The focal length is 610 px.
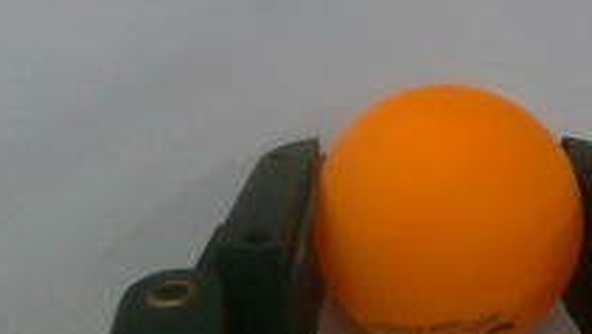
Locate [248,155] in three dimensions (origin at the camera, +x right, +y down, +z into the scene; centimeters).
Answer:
(-0.9, -0.2, 12.4)

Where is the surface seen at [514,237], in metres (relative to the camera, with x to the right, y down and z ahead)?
(0.024, 0.008, 0.063)

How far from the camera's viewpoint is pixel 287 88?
0.132 metres

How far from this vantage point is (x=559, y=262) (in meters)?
0.067

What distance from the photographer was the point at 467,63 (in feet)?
0.440

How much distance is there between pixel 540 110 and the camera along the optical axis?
127 millimetres

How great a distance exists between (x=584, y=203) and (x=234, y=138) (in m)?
0.072

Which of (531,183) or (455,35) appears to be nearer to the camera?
(531,183)

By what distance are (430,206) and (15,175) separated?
0.089 metres

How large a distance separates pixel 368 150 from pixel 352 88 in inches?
2.46

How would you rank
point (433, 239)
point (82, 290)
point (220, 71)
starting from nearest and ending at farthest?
point (433, 239) → point (82, 290) → point (220, 71)

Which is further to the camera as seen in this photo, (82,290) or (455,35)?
(455,35)

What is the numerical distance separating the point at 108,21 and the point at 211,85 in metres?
0.030

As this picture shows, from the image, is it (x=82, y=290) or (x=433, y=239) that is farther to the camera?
(x=82, y=290)

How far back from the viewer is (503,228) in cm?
6.3

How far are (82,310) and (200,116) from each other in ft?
0.141

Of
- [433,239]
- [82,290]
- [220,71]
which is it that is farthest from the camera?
[220,71]

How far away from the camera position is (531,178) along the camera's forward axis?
0.215 feet

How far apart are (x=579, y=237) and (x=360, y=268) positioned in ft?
0.089

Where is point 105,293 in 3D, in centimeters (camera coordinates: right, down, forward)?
(-3.2, 2.2, 11.1)

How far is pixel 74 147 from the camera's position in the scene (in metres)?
0.126

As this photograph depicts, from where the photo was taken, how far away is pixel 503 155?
0.214 feet

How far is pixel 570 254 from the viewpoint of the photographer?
0.226 ft
